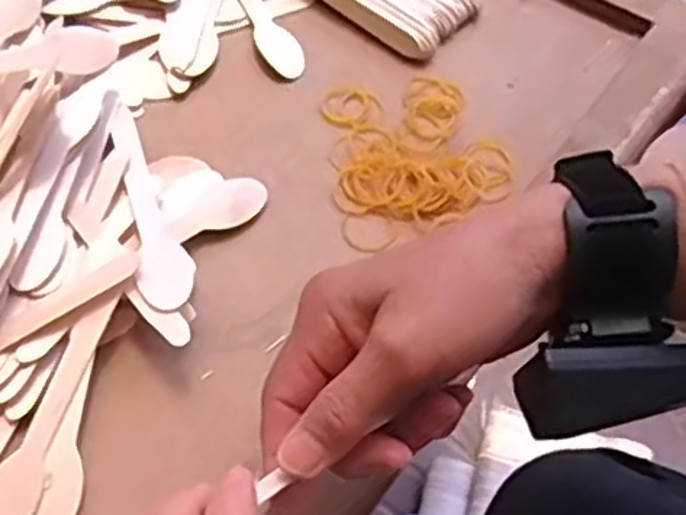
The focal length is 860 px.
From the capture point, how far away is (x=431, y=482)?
0.859 m

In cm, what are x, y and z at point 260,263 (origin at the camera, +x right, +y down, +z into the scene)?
(-4.7, 0.4, 47.1)

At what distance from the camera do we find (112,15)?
563mm

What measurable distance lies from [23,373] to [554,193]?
0.258 metres

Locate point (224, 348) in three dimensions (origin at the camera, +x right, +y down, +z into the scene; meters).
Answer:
(-0.063, 0.048, 0.440)

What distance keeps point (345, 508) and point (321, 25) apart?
32.8 cm

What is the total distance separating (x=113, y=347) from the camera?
1.412 feet

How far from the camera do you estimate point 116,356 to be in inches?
16.89

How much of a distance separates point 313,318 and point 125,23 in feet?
1.046

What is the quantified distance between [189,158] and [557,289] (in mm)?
256

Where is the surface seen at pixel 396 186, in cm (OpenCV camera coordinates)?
(2.8, -3.9, 50.1)

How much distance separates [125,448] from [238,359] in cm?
7.4

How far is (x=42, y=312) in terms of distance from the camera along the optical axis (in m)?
0.418

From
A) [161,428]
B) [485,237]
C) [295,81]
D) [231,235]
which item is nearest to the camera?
[485,237]

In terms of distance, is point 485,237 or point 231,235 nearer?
point 485,237

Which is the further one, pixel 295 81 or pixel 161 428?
pixel 295 81

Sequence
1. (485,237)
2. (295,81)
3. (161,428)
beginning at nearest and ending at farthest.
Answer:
(485,237) → (161,428) → (295,81)

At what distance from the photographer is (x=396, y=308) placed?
311 mm

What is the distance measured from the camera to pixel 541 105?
553mm

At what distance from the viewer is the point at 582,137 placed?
0.522m

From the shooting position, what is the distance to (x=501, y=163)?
523mm

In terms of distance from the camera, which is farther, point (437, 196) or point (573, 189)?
point (437, 196)

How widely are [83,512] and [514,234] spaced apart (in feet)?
0.760
